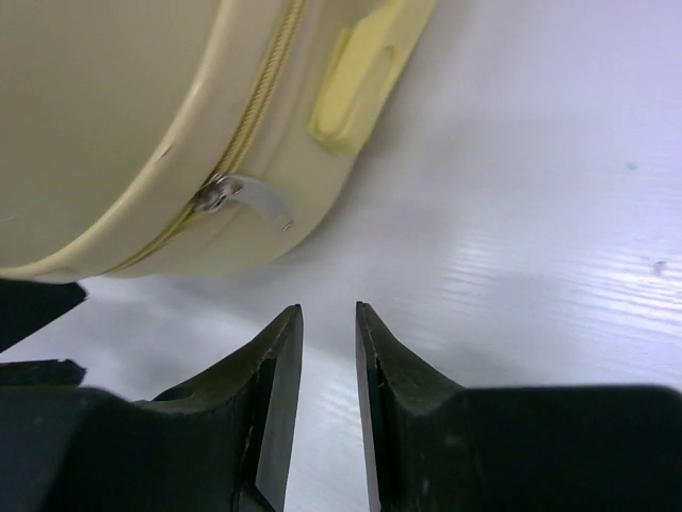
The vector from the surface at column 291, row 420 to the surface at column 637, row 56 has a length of 21.6 centimetres.
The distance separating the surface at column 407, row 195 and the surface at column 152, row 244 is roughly 13.4 centimetres.
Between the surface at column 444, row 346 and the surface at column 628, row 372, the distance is 7.6 centimetres.
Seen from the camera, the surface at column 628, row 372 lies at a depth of 17.2 centimetres.
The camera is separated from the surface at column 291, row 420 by 12.4 centimetres.
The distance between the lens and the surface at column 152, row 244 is 14.4 centimetres.
